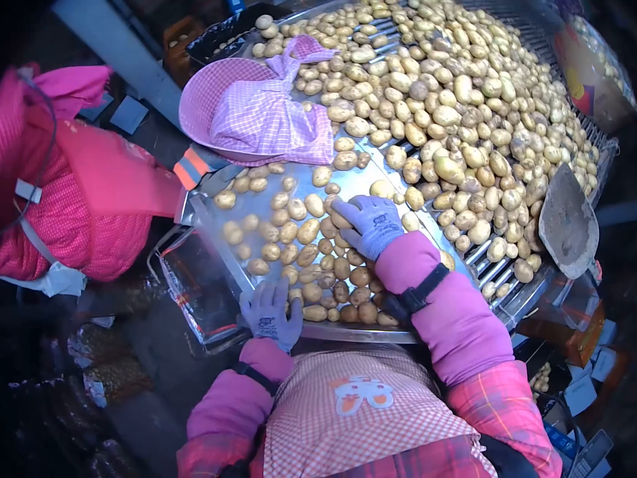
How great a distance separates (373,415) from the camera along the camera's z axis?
18.1 cm

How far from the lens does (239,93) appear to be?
1.460ft

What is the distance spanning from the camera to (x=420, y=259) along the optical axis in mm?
316

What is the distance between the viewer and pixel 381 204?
40.4 cm

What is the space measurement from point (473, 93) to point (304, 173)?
0.440 m

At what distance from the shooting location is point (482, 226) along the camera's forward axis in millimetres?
416

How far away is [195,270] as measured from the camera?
2.564 ft

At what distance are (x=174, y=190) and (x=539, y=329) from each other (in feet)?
5.618

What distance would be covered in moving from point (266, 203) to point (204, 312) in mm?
344

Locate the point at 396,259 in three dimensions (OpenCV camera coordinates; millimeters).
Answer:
(107, 27, 323)

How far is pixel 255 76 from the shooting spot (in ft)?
1.564

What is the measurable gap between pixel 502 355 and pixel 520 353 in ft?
2.571

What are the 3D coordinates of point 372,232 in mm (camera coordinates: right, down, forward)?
(82, -10, 371)

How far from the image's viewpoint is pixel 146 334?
1292 mm

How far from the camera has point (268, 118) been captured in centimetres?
45.7

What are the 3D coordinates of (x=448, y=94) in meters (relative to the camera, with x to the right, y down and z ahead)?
(0.260, -0.303, 0.389)

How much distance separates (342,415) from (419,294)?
196mm

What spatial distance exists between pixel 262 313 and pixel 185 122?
0.387 metres
